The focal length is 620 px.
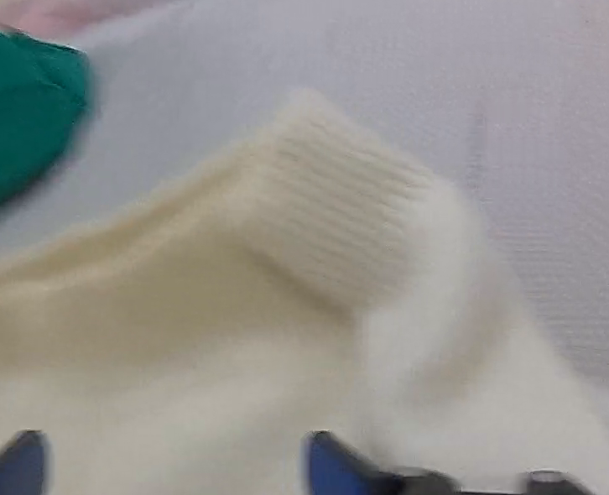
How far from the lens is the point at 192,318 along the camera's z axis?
0.21m

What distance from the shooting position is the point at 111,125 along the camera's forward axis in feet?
1.67

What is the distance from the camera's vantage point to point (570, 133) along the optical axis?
0.28 metres

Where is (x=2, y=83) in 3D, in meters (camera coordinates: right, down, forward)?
(-0.258, -0.151, 0.486)

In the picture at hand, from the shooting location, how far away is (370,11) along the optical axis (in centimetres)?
50.9

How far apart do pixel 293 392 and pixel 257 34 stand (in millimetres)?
447

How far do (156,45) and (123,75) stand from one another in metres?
0.06

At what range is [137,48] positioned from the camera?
0.66 m

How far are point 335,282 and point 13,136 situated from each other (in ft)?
1.27

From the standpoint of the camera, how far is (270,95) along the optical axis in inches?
17.19

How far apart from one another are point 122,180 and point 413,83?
0.21 meters

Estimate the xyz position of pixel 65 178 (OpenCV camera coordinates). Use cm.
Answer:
(-18.6, -5.7, 45.9)

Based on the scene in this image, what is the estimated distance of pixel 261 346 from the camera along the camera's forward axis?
201 millimetres

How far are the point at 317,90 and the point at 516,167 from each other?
178 mm

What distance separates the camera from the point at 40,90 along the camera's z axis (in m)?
0.51

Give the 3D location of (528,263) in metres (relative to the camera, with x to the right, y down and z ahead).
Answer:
(0.088, 0.005, 0.231)

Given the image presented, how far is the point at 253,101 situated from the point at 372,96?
3.83 inches

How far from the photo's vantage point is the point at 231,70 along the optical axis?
509 millimetres
